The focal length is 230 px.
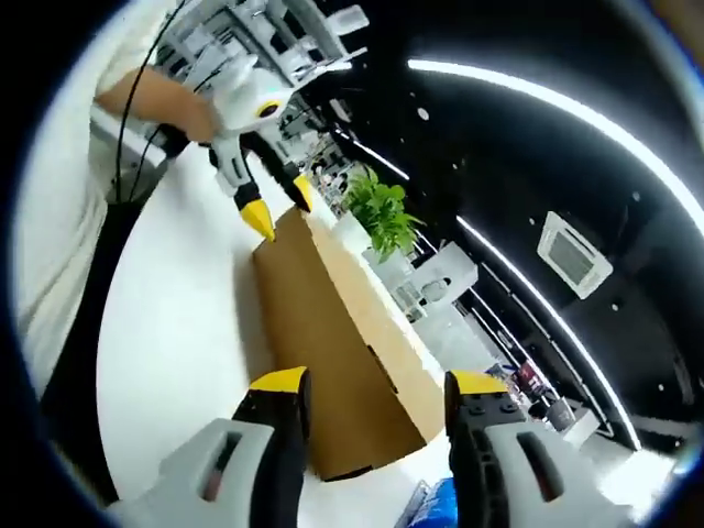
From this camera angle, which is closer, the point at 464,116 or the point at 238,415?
the point at 238,415

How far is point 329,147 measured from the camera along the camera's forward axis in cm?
510.7

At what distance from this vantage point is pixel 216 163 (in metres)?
0.187

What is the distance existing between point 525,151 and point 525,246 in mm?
1551

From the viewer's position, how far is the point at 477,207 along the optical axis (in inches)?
133.89

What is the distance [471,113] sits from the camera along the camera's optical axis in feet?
6.703

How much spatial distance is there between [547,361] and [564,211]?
418.5 centimetres

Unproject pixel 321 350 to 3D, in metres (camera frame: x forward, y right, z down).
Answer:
(0.170, -0.037, 0.064)

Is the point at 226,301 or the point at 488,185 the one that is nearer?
the point at 226,301

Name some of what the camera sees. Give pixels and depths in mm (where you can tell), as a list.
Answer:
- blue packet (435, 506)
- green potted plant (380, 215): 809 mm

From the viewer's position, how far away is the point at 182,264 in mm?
157

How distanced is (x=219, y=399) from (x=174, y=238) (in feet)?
0.505

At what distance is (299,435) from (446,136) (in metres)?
3.542

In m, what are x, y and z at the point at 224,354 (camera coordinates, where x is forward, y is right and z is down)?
(0.145, -0.112, 0.067)

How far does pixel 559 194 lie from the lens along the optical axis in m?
1.684

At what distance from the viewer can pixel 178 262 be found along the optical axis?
0.504 ft

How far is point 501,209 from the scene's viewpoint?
2851 millimetres

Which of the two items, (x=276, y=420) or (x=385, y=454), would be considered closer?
(x=276, y=420)
